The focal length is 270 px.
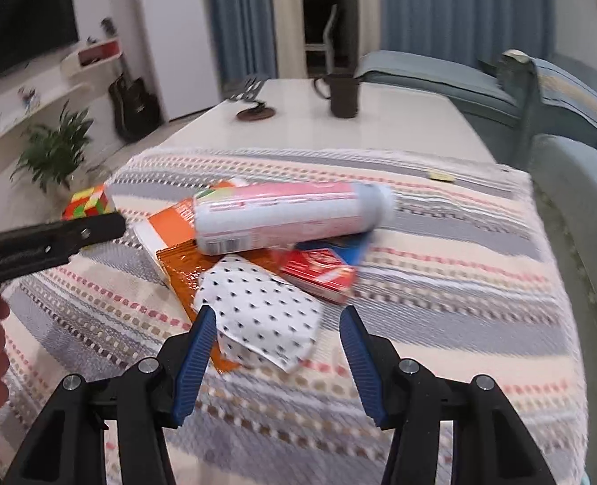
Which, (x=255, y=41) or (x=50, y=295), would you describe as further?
(x=255, y=41)

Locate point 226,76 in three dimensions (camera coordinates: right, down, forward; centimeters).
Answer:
(-57.6, -139.4, 194.0)

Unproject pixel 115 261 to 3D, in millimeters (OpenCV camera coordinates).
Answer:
(-207, 21, 261)

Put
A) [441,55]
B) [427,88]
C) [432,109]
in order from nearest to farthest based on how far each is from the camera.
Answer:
[432,109], [427,88], [441,55]

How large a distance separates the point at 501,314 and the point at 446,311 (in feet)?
0.195

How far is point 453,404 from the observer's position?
6.3 cm

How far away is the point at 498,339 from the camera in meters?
0.176

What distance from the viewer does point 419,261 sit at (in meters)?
0.243

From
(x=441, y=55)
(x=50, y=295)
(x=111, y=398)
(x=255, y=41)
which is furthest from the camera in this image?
(x=255, y=41)

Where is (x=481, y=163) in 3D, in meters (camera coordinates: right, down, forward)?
(0.281, -0.121, 0.340)

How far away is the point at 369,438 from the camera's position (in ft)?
0.456

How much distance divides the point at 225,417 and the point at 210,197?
157 millimetres

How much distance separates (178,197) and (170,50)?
1819 mm

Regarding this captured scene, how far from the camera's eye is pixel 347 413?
6.06 inches

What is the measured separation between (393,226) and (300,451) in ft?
0.747

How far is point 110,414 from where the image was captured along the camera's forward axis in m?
0.056

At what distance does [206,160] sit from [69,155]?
121.5cm

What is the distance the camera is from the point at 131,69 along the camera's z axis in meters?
1.435

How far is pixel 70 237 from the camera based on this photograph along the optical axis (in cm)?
11.4

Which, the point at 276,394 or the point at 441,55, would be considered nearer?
the point at 276,394

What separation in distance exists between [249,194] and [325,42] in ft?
10.192

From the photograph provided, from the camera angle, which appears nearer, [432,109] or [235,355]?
[235,355]

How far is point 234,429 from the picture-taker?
147mm
